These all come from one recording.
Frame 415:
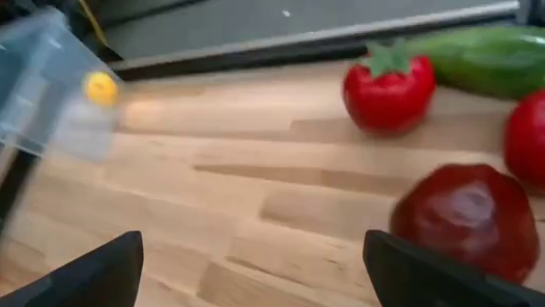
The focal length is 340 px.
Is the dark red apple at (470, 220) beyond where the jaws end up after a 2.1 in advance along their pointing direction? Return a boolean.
True
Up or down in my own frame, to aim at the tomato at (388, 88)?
Up.
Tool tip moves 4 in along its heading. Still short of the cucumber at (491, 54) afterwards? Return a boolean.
True
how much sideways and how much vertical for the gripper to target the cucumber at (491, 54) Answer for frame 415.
7.0 in right, then 2.4 in up.
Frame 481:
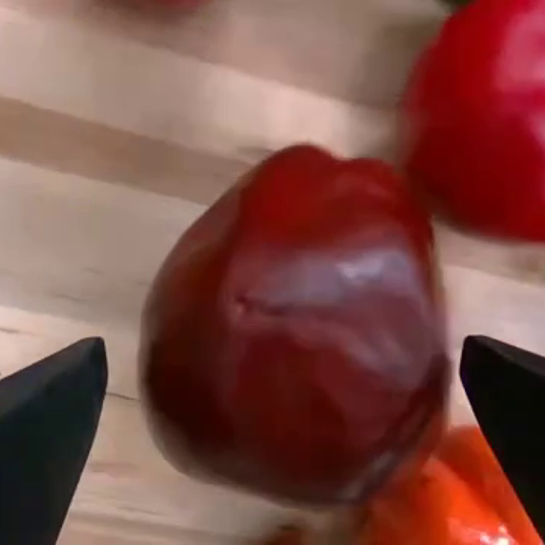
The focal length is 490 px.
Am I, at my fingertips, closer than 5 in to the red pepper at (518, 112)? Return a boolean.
True
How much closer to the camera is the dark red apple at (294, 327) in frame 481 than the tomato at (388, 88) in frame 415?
6.3 in.
